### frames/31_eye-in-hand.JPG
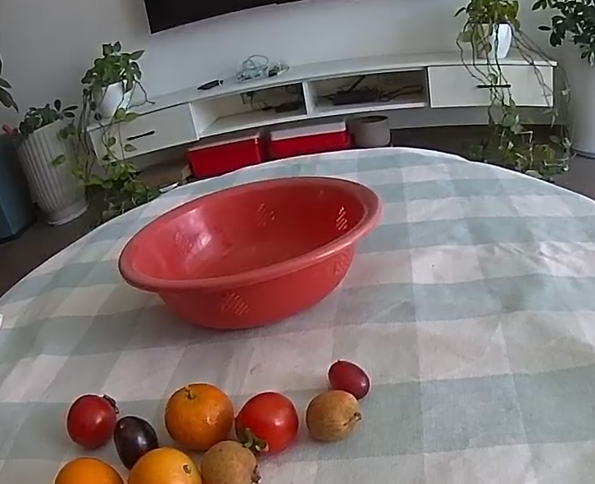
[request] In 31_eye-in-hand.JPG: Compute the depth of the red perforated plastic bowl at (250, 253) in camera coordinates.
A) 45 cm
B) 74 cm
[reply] A) 45 cm
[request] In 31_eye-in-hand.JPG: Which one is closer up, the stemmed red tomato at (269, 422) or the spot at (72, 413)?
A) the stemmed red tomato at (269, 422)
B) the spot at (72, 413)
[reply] A) the stemmed red tomato at (269, 422)
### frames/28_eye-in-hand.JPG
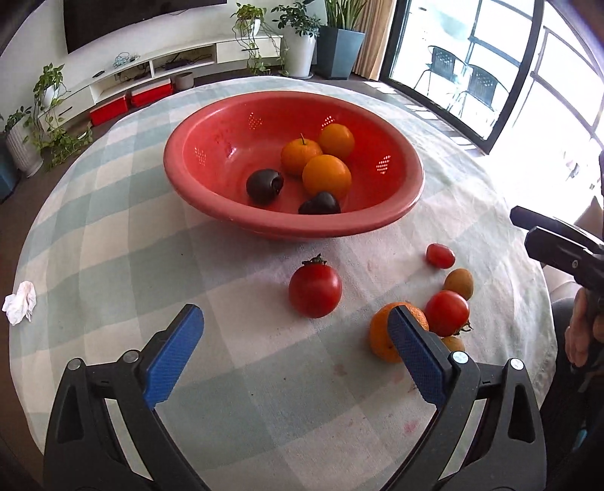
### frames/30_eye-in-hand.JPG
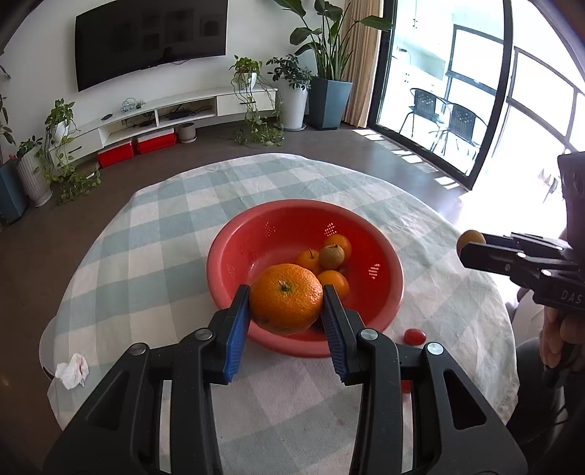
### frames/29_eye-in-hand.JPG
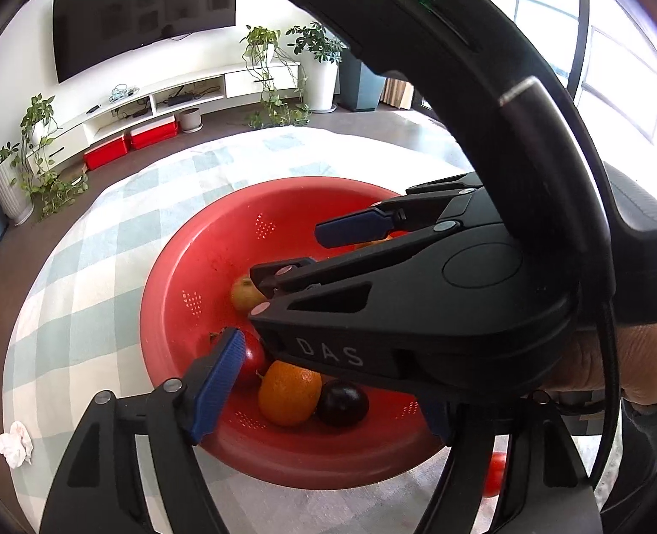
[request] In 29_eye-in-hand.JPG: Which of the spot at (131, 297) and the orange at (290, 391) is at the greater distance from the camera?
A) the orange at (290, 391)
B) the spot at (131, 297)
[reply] B) the spot at (131, 297)
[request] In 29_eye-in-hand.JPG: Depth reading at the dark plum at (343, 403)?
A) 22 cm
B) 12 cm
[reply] B) 12 cm
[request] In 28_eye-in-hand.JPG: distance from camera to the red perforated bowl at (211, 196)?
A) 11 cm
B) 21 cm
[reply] A) 11 cm
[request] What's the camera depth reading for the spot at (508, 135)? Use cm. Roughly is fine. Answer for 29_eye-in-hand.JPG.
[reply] 3 cm
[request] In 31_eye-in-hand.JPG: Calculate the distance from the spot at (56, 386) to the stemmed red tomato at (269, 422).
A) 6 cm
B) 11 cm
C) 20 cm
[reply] C) 20 cm
